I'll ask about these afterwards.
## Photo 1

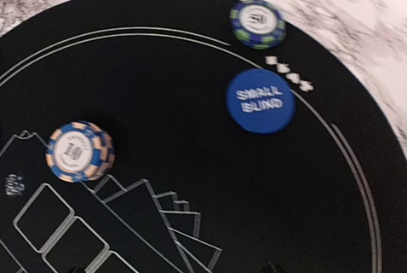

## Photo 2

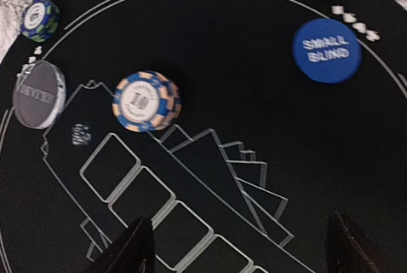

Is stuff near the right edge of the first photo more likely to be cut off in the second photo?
yes
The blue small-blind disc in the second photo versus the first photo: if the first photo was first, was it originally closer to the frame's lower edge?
yes
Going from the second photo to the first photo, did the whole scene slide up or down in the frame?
down
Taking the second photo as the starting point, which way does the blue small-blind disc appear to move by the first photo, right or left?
left
